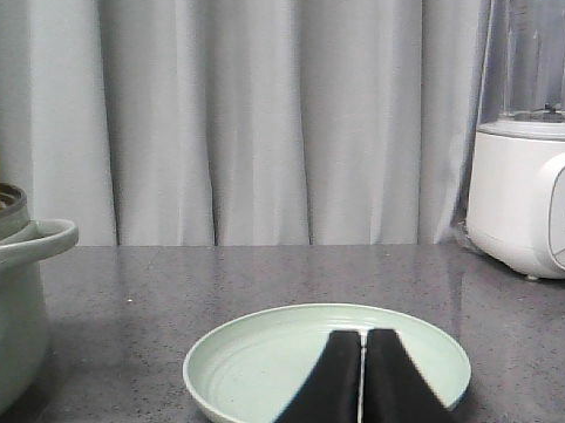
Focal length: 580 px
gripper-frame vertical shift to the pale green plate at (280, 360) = down by 8 in
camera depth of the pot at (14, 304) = 14 in
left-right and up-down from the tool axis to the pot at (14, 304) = left by 8 in / down by 4 in
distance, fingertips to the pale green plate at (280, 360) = 14 in
